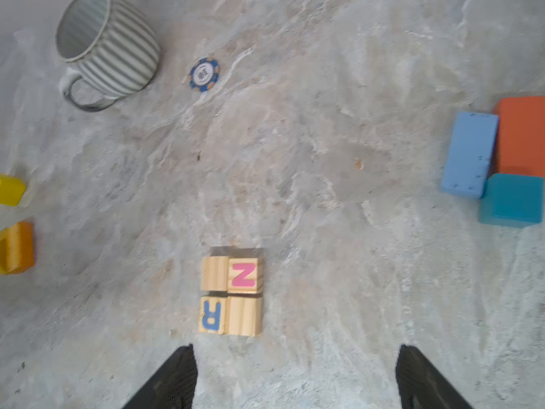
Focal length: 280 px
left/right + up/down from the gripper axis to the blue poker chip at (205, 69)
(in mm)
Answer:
101 to the left and 66 up
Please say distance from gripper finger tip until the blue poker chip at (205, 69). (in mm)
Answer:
332
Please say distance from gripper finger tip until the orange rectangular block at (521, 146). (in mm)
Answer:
226
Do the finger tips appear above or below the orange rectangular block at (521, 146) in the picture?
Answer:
below
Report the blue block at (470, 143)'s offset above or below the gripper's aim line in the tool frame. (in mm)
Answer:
24 up
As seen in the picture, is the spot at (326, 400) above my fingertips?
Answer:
no
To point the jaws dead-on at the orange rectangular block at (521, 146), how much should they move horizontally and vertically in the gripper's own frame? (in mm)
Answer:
173 to the right and 26 up
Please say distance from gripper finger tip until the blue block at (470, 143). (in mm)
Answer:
213
